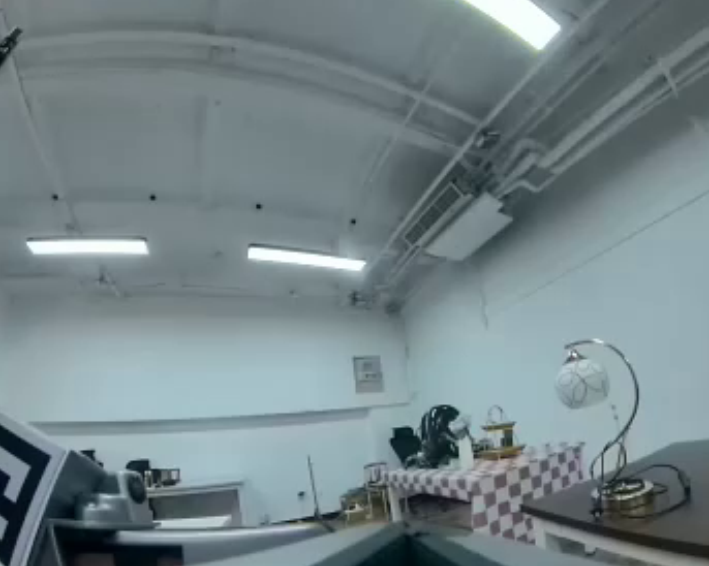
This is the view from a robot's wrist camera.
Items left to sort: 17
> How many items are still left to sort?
There are 17 items left to sort.
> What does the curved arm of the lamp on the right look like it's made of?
Shiny metal
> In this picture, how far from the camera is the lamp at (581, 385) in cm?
54 cm
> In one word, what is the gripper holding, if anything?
Nothing
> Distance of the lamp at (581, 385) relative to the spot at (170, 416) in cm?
390 cm
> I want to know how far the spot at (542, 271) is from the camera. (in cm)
257 cm
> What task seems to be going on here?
No clear task can be made out, as the camera is just looking up across a room with tables along the walls.
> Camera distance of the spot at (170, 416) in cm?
315 cm
